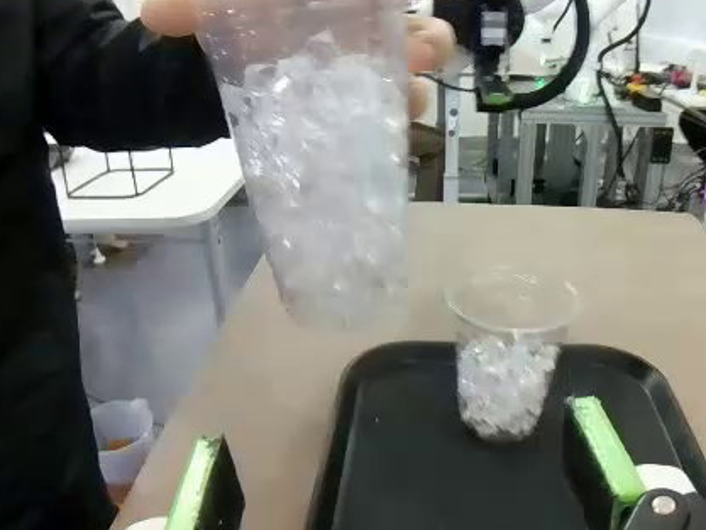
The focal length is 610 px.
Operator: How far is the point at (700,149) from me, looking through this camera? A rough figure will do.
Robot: 252 cm.
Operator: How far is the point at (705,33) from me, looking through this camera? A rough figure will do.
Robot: 200 cm.
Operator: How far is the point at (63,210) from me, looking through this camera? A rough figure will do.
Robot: 87 cm.
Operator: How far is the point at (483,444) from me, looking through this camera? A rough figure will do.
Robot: 42 cm.
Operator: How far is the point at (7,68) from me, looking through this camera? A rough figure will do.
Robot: 37 cm.
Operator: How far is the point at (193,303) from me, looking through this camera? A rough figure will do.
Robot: 253 cm.
